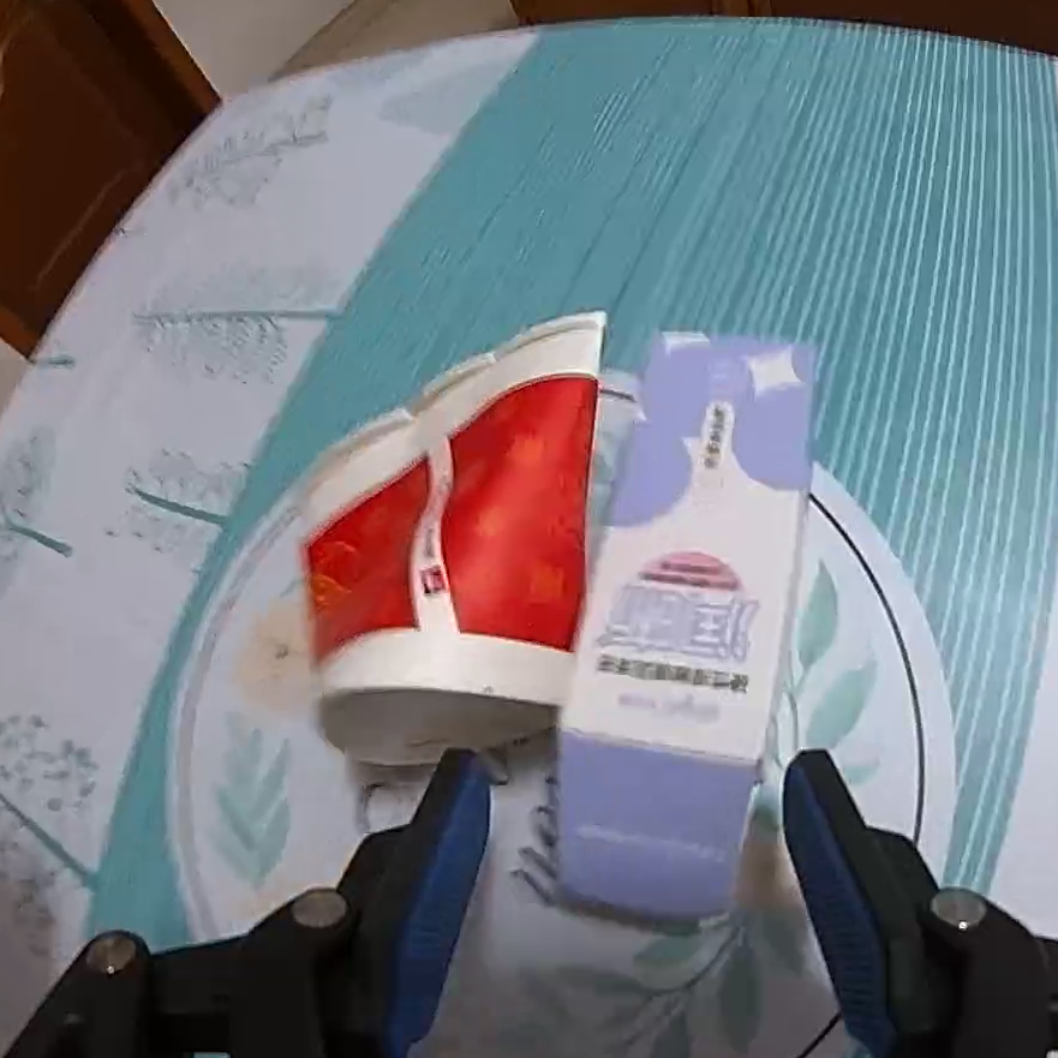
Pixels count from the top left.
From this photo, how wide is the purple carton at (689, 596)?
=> around 3.2 centimeters
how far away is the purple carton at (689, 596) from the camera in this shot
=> around 11.8 centimeters
